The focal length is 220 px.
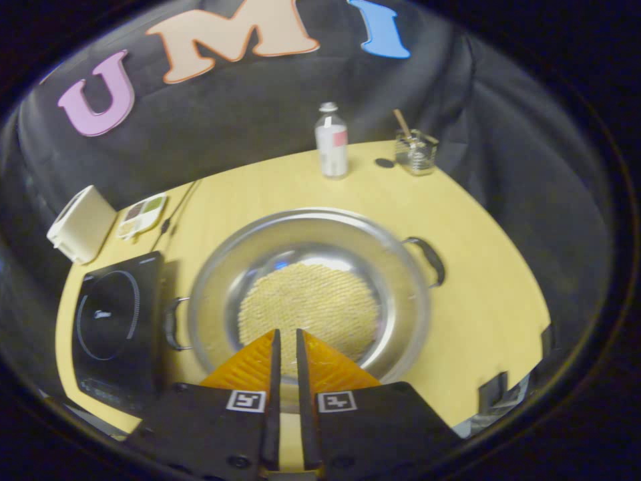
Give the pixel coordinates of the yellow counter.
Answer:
(484, 300)

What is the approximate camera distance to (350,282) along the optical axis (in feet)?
0.961

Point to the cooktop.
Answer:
(113,331)

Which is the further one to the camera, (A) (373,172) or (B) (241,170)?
(B) (241,170)

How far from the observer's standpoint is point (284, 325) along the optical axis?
259 millimetres

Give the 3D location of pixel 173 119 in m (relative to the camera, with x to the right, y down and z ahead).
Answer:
(-0.358, -0.359, 0.366)

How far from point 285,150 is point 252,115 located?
0.157m

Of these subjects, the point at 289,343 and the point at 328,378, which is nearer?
the point at 328,378

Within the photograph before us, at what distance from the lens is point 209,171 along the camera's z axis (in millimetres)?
543

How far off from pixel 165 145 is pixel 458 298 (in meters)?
0.751

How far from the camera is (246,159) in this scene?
555 mm

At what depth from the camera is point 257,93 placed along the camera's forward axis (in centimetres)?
39.3

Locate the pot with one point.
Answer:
(308, 294)

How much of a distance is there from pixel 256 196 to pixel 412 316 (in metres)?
0.410

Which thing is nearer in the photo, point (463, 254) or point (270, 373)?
point (270, 373)

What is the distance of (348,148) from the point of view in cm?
58.3

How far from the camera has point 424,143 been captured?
1.370 ft

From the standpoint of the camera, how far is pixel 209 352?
0.618 ft

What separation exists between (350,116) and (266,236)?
484 millimetres

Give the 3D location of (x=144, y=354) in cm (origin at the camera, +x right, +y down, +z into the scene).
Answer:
(-23.2, 17.8, 17.6)
